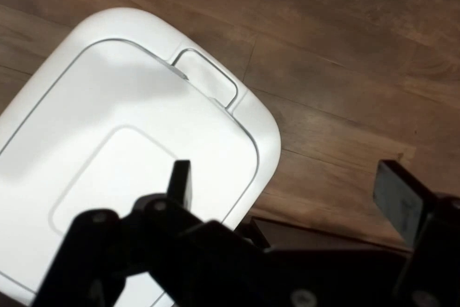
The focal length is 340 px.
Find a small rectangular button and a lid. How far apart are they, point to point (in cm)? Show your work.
Small rectangular button: at (207, 79), depth ≈ 42.7 cm
Lid: at (145, 102), depth ≈ 41.1 cm
Difference across the image ≈ 8.1 cm
Depth difference = 42.7 - 41.1 = 1.6 cm
Total distance = √(difference across the image² + depth difference²) = √(8.1² + 1.6²) = 8.3 cm
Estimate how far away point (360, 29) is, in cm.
105.9
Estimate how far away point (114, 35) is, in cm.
39.3
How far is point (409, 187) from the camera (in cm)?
13.2
